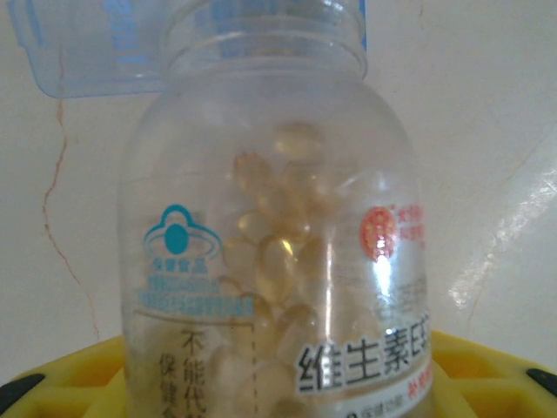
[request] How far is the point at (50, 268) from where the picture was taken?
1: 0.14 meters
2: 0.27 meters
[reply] 1
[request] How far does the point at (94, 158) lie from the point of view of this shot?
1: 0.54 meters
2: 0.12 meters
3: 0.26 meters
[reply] 2
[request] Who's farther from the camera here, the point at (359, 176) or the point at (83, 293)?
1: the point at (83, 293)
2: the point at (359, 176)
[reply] 1
